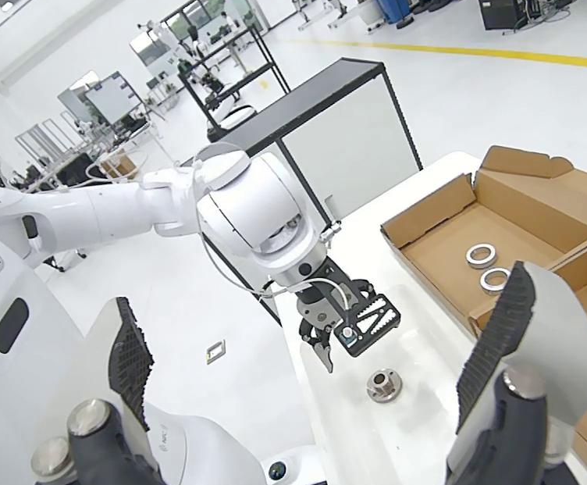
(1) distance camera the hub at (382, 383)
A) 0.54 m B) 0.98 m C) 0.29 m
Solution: A
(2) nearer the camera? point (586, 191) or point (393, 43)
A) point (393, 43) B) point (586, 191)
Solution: B
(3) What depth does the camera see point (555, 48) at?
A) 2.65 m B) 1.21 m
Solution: A
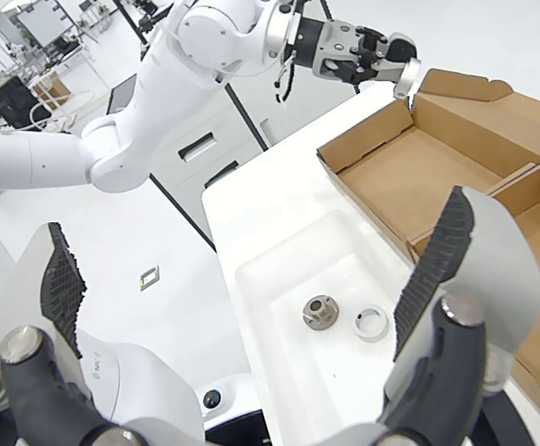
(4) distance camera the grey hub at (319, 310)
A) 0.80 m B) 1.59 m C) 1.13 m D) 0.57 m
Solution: D
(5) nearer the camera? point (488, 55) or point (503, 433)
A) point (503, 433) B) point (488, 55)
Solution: A
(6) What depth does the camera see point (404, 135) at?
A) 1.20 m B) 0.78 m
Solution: B
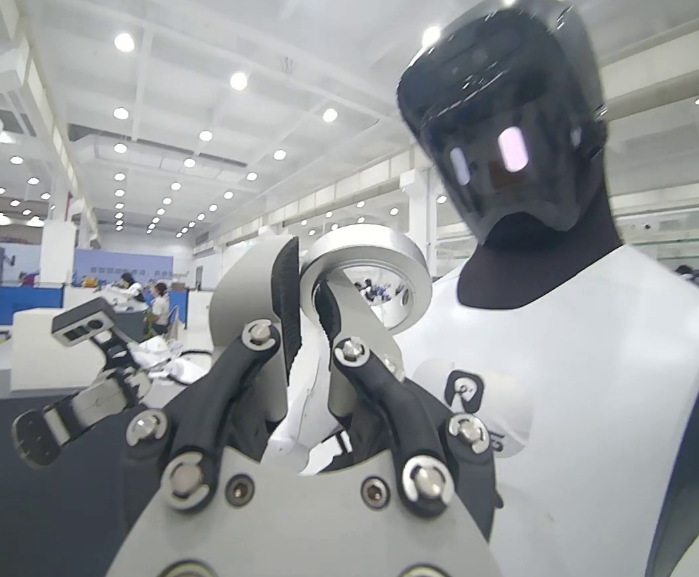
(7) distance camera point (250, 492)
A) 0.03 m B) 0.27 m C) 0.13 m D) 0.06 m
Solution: D
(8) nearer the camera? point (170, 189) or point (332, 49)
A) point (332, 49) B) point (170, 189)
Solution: A
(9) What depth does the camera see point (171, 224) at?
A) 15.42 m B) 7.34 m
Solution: B
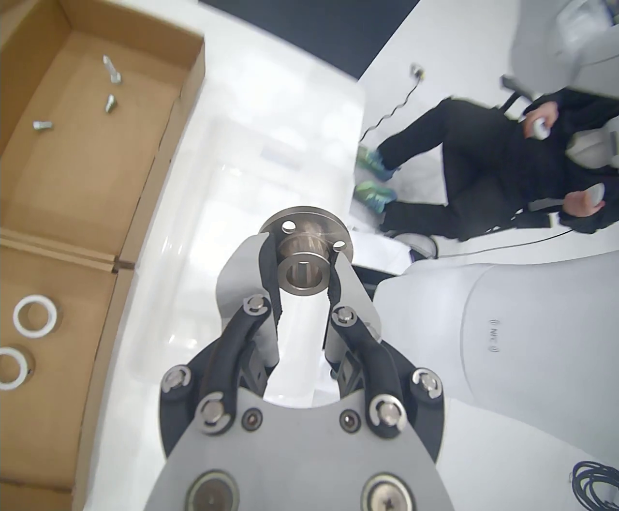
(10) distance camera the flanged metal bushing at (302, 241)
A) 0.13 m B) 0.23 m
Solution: A
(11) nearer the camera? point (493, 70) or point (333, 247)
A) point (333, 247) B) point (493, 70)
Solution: A
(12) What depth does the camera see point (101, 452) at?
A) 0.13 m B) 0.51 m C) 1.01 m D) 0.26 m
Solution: D
